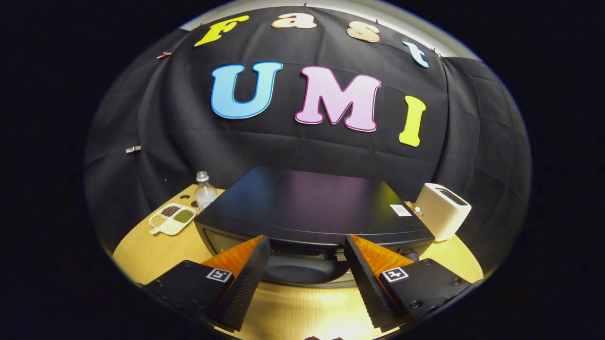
1. depth from camera for point 259,117
In centimetres, please. Number only.
56.8
2. the depth at point 215,211 in centimetres? Number only.
16.9
3. Does point 288,67 sit beyond the 30 centimeters mark from the camera? True or false?
true
4. distance camera point 384,161
In centimetres, please. Number only.
69.0
5. Distance from point 409,267 to point 384,161 in centimetres? Number only.
71.9
6. Which one is more in the foreground, point 409,267 or point 310,74?
point 409,267
7. Distance of point 215,211 relative to point 354,160 in centimetres? Number only.
61.8
8. How far is point 354,160 from where the picture was taken in centimetres? Number only.
67.4
